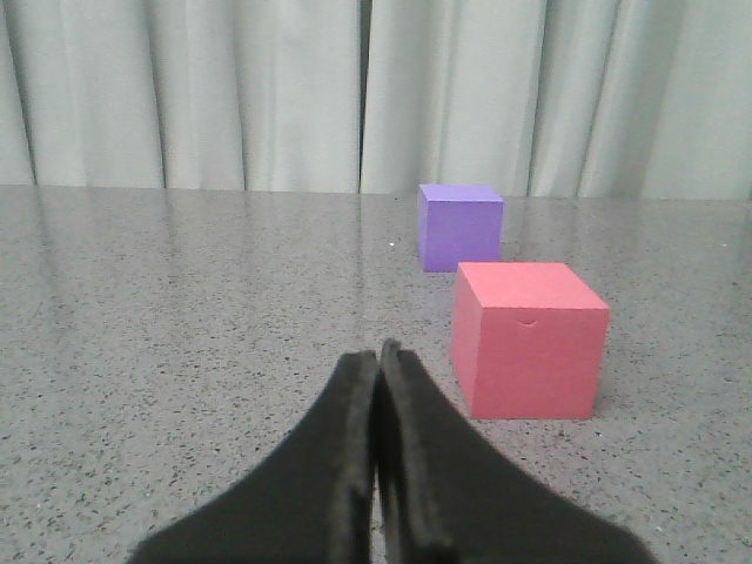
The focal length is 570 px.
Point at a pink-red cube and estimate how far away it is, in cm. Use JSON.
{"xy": [529, 323], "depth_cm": 26.5}
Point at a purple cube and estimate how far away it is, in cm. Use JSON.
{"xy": [458, 216], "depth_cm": 45.4}
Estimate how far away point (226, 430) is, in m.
0.269
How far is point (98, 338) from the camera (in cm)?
35.0
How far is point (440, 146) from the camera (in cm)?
72.0
